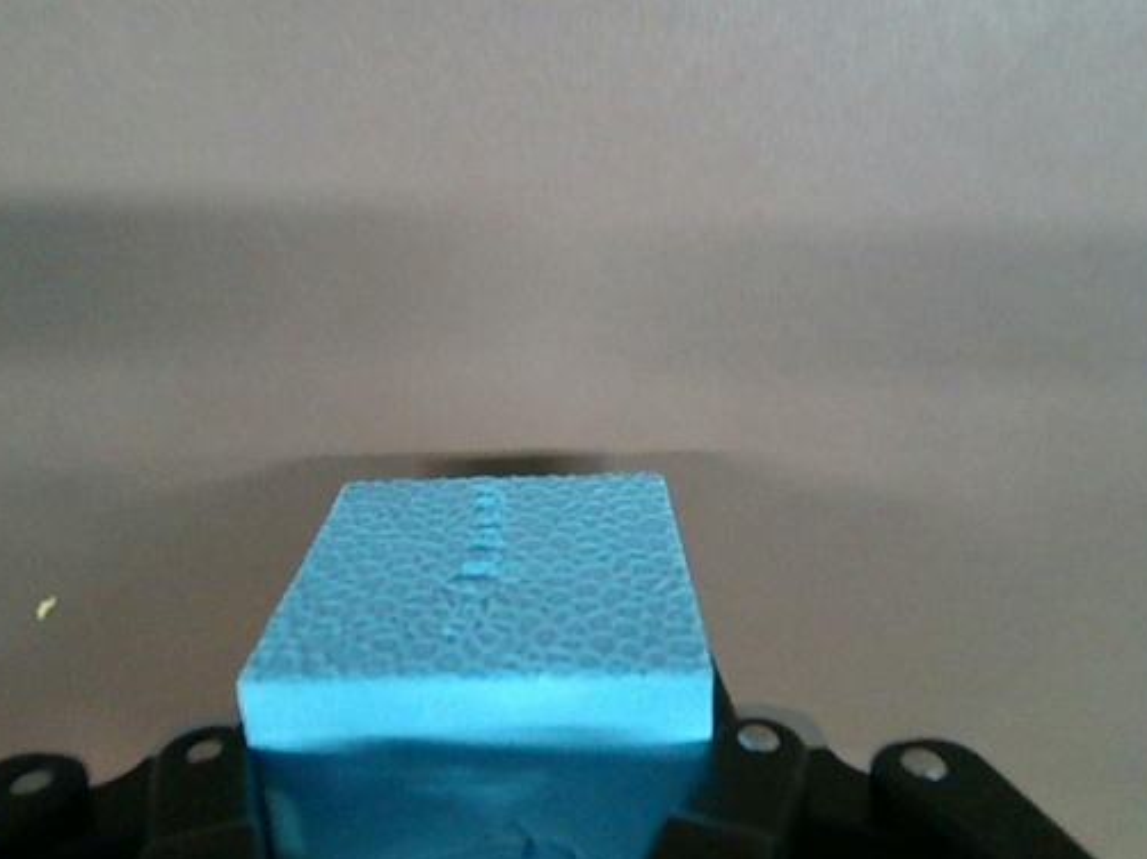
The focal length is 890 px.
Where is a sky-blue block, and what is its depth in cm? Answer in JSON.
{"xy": [499, 611], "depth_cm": 11.5}
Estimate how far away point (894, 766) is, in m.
0.11
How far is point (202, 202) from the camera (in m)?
0.17
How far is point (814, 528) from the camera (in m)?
0.19
